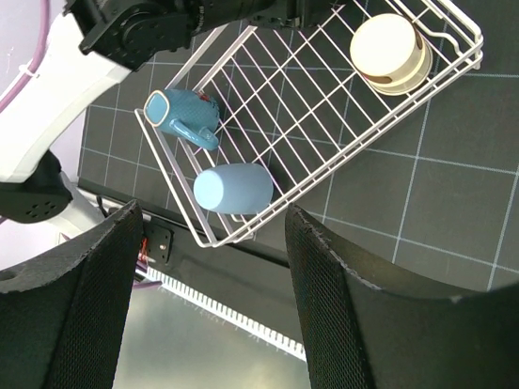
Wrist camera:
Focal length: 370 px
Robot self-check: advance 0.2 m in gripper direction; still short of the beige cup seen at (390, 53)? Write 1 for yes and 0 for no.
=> 1
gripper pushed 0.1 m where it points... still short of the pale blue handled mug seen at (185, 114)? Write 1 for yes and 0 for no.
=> 1
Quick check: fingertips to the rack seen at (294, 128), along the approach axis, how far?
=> 0.327 m
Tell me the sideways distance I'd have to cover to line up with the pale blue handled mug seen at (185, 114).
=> 0.050 m left
